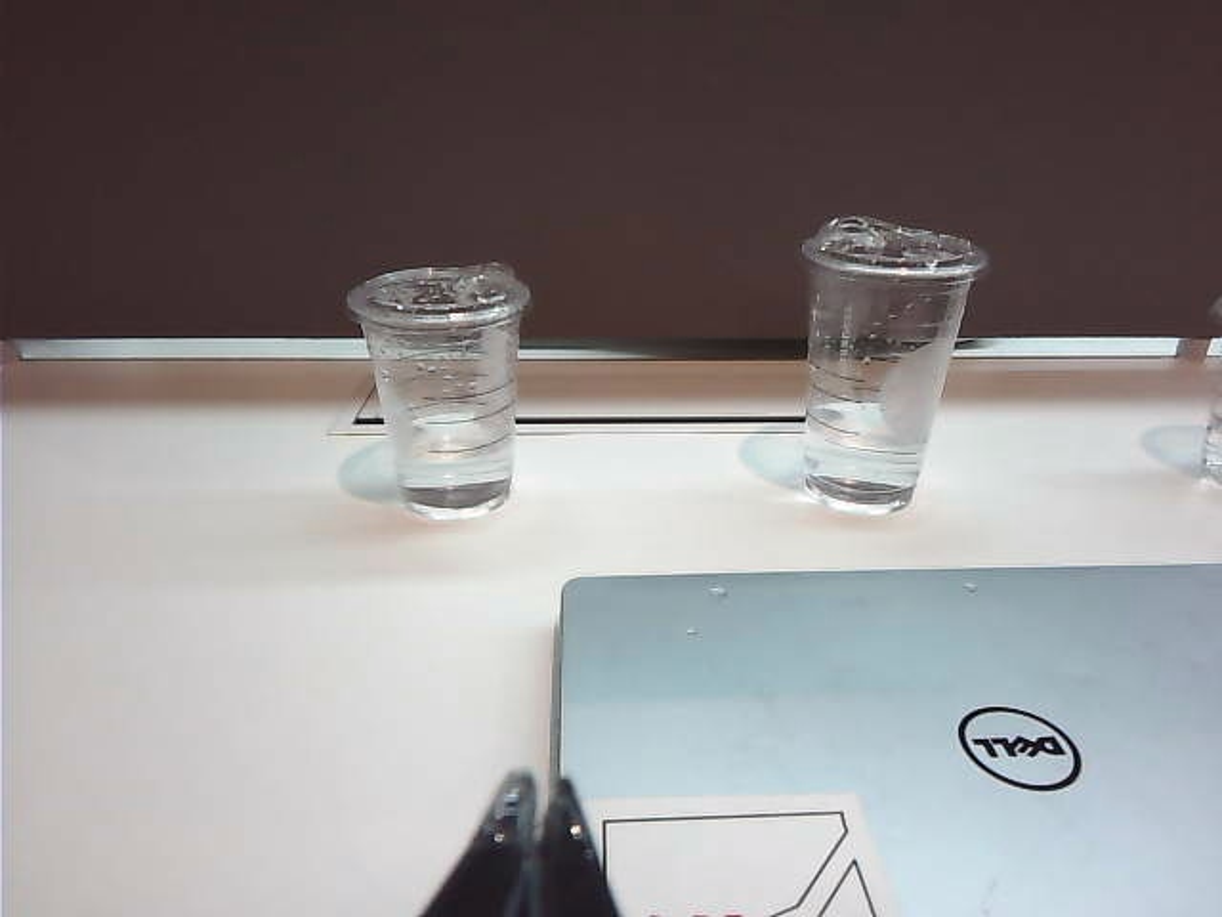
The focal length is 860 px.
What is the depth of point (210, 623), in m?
0.40
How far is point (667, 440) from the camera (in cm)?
59.2
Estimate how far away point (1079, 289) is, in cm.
71.8
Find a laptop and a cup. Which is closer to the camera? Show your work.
Laptop: pixel (898, 734), depth ≈ 31.3 cm
Cup: pixel (442, 392), depth ≈ 45.3 cm
Comparison: 31.3 < 45.3
Closer: laptop
